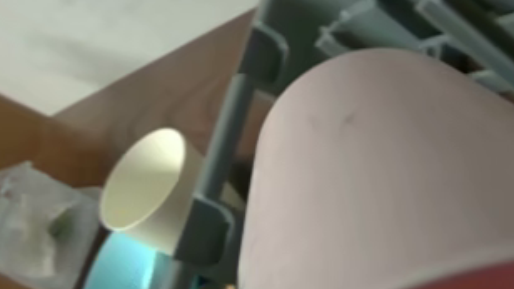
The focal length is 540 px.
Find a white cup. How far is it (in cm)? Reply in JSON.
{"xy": [144, 167], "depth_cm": 37.4}
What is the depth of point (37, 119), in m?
1.241
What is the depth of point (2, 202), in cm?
85.5
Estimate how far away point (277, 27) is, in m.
0.282
